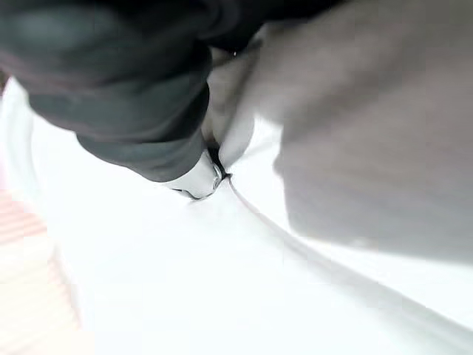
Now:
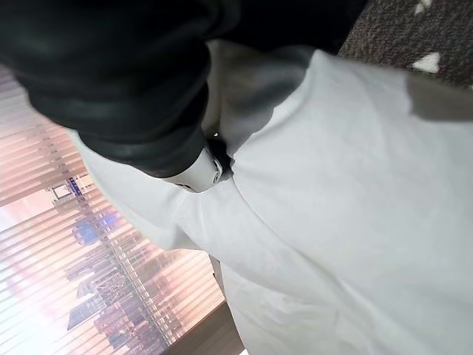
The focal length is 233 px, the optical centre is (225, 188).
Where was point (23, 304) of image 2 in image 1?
out of view
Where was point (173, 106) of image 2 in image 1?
on the gripper
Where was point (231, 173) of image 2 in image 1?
moved
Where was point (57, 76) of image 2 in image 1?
on the gripper
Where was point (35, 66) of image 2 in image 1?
on the gripper
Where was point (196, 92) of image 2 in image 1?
on the gripper
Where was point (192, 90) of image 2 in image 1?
on the gripper
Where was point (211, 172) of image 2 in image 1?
moved
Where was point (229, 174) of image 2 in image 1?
moved
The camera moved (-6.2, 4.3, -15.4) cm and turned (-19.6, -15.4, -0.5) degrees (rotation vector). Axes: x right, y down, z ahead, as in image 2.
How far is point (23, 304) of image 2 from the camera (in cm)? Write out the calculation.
Same point in image 1: out of view, so can't triangulate
Depth ≈ 106.6 cm
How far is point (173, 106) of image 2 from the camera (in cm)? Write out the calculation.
Same point in image 1: it moves with the camera, so can't triangulate
Depth ≈ 6.8 cm
